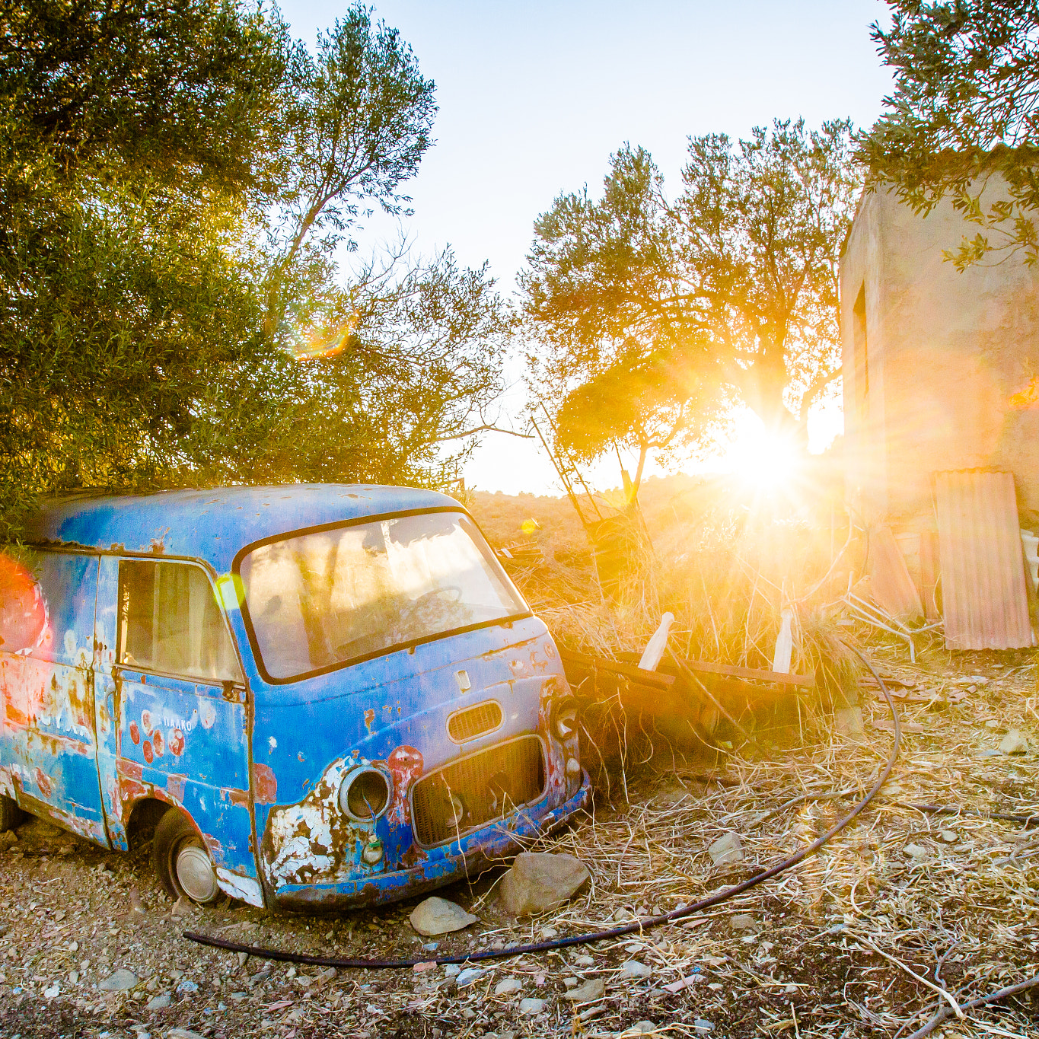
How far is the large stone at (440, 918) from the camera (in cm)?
381.2
